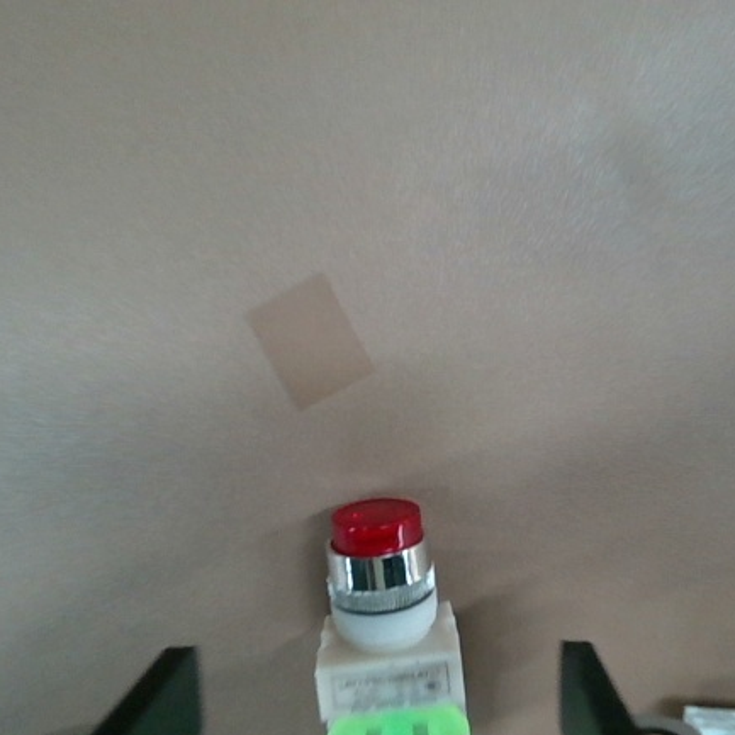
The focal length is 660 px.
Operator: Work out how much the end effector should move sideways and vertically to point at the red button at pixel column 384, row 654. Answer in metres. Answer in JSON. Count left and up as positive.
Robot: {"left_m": 0.000, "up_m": 0.003}
